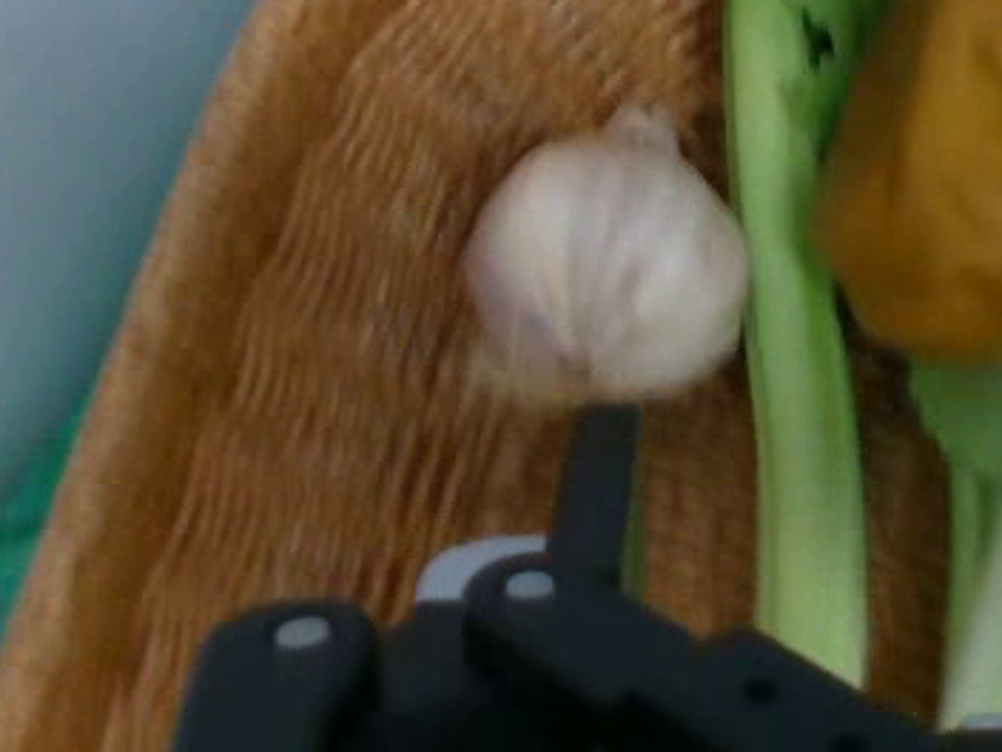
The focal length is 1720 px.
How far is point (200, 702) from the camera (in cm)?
12.1
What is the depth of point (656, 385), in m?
0.30
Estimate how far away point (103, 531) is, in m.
0.27
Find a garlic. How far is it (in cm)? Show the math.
Location: (604, 263)
Edge pixels: (467, 283), (742, 235)
Apparent span = sqrt((742 - 467)^2 + (283 - 235)^2) = 279 px
True span: about 5.0 cm
Depth = focal length * true span / apparent span = 1720 * 5.0 / 279 = 30.8 cm
